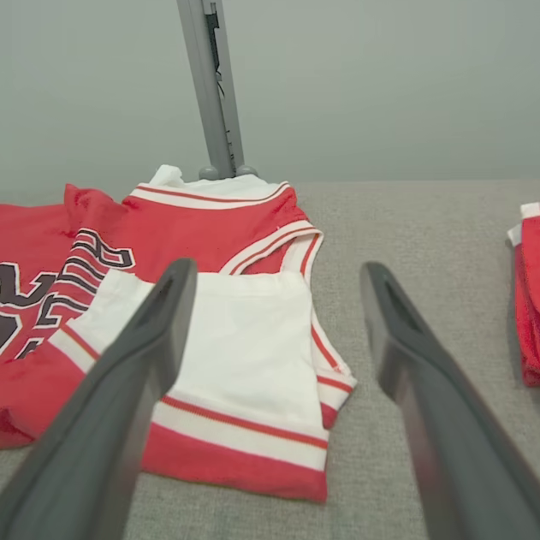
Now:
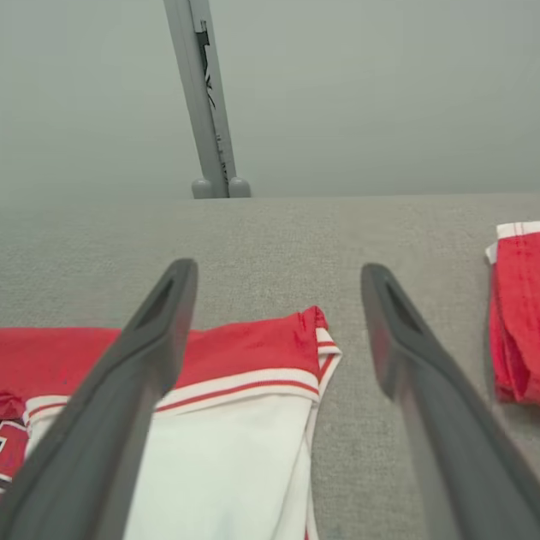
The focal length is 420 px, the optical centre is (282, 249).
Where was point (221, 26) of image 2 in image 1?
[231, 15]
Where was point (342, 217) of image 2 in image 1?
[355, 200]
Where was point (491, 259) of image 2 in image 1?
[514, 241]
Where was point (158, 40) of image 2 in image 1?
[167, 23]
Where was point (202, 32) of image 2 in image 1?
[211, 14]
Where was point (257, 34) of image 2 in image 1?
[268, 17]
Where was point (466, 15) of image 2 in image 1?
out of view
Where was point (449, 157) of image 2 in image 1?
[463, 147]
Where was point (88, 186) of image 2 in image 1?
[94, 173]
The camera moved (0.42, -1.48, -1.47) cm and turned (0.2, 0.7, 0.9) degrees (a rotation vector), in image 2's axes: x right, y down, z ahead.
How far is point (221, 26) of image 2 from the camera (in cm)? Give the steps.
Same point in image 1: (231, 15)
Lens distortion: small
Without the rotation = (231, 15) rotated by (-0.2, -0.7, -0.9) degrees = (222, 17)
Disparity in y = 17 − 26 = -9 px, too small to triangulate
Depth by eye ≈ 63.0 cm
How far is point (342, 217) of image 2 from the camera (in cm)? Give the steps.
Same point in image 1: (355, 200)
Lens distortion: small
Without the rotation = (355, 200) rotated by (-0.2, -0.7, -0.9) degrees = (349, 200)
Disparity in y = 200 − 217 = -17 px
Pixels from centre = 200 − 249 = -49 px
Depth = (focal length × move down − pixels from centre × move ahead) ÷ disparity = (420 × (-1.48) − (-49) × (-1.47)) ÷ (-17) = (-621.6 − 72.03) ÷ (-17) = -693.63 ÷ (-17) = 40.8 cm
